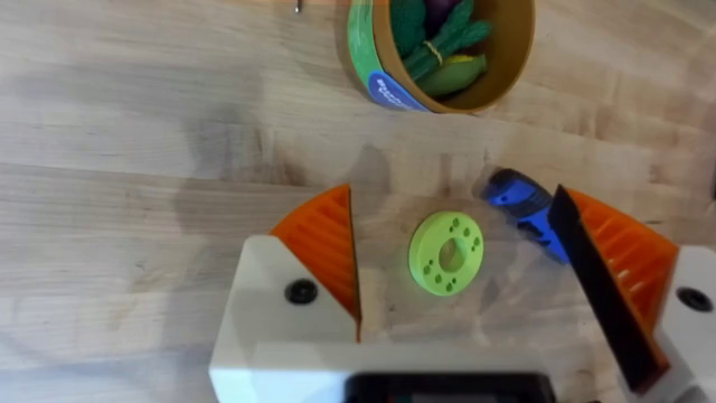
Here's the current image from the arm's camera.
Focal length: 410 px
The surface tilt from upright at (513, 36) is 14°.
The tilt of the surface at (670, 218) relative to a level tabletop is 0°.
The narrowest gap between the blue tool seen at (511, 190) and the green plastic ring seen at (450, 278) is 0.037m.
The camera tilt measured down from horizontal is 63°.
